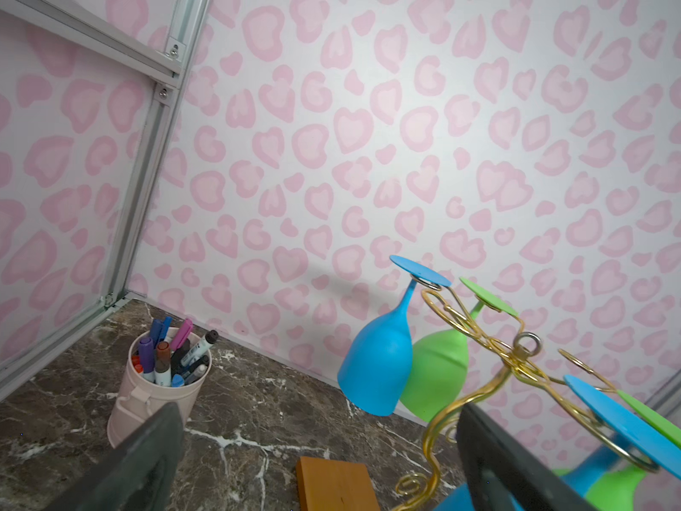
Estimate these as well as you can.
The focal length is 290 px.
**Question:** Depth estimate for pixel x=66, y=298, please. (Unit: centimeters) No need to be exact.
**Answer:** 44 centimetres

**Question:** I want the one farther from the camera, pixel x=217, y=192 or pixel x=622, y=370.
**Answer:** pixel x=622, y=370

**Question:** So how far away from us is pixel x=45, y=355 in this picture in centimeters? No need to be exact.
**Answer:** 36 centimetres

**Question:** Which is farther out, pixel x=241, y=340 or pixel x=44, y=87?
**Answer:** pixel x=241, y=340

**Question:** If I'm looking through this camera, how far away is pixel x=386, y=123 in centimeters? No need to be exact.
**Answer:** 52 centimetres

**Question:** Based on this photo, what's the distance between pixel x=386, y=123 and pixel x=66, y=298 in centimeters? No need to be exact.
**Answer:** 61 centimetres

